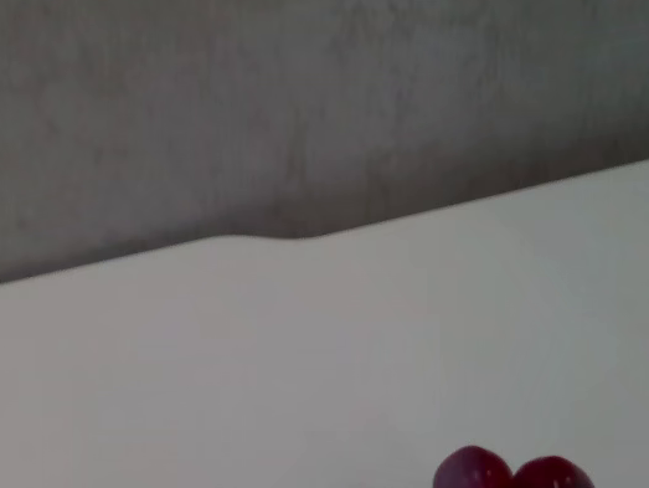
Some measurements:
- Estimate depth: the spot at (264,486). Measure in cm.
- 28.8 centimetres
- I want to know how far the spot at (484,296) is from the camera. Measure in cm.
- 36.1 centimetres
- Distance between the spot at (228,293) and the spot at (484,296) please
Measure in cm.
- 12.3 centimetres
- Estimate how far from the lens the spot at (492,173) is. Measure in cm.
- 46.0 centimetres
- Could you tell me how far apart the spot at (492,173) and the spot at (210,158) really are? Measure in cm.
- 17.6 centimetres
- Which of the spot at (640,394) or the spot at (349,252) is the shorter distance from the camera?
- the spot at (640,394)
